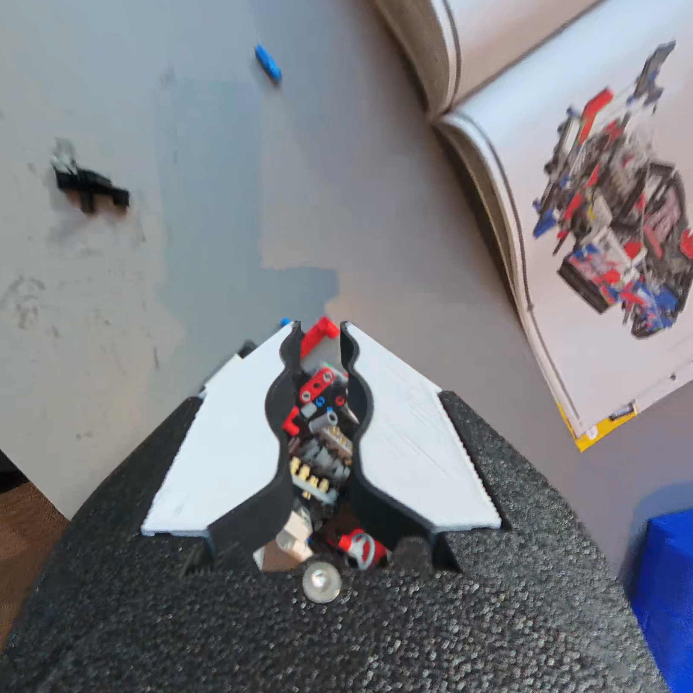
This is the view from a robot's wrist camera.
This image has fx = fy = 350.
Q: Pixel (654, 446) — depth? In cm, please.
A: Approx. 29.8 centimeters.
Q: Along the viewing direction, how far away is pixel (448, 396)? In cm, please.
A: Approx. 9.7 centimeters.
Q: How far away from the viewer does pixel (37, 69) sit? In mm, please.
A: Approx. 152 millimeters.
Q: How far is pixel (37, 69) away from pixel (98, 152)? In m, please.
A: Approx. 0.038 meters.
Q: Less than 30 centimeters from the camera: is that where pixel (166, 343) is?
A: Yes.
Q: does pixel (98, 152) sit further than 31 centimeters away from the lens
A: No.
